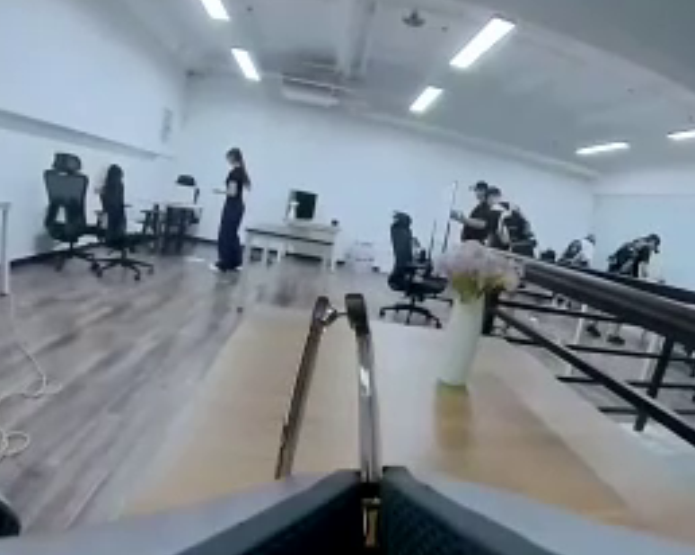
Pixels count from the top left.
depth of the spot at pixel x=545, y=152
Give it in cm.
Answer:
500.3 cm.
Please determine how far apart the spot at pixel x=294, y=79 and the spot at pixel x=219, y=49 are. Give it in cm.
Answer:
Looks like 121.2 cm.
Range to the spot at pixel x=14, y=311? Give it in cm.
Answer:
About 246.7 cm.
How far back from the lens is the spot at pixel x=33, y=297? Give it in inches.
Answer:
110.1 in, roughly.
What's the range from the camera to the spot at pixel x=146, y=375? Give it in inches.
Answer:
About 83.4 in.
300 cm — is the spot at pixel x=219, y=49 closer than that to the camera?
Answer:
Nope
